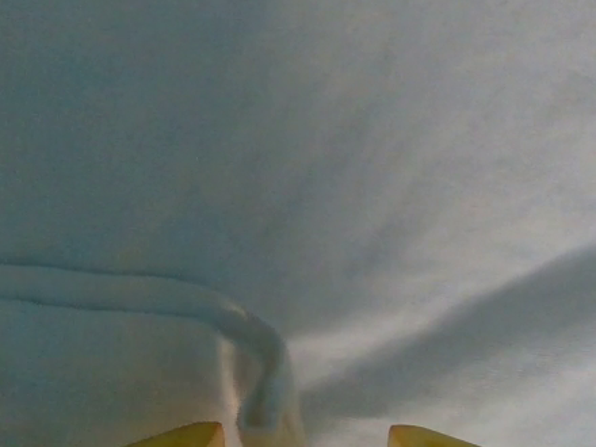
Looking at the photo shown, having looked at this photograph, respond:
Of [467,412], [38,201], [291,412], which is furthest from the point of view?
[467,412]

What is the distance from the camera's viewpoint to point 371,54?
0.329 ft

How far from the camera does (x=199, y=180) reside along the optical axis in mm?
95

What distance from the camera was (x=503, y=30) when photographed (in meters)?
0.109

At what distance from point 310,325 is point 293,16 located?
61mm

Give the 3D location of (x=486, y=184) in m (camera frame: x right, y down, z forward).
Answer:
(0.042, -0.009, 0.118)

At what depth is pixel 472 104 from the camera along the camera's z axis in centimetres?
11.1

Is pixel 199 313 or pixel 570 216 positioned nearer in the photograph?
pixel 199 313

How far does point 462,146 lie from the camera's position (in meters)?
0.113

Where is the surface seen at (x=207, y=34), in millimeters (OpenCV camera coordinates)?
(-15, -31, 89)

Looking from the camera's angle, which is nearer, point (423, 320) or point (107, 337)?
point (107, 337)

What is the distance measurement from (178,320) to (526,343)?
3.68 inches

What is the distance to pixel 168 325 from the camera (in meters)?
0.099

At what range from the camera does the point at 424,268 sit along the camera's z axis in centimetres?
11.9

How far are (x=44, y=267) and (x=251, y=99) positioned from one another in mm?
46

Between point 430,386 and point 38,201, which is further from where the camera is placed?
point 430,386

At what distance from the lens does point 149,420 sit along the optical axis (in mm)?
102

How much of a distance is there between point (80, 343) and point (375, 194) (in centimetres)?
6.4

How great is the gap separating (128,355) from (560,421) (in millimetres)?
129

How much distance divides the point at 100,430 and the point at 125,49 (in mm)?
70

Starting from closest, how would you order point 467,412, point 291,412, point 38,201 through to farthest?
point 38,201 < point 291,412 < point 467,412

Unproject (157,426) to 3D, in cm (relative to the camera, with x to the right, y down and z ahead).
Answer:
(-2.8, 4.1, 10.3)

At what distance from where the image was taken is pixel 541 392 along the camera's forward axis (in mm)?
147
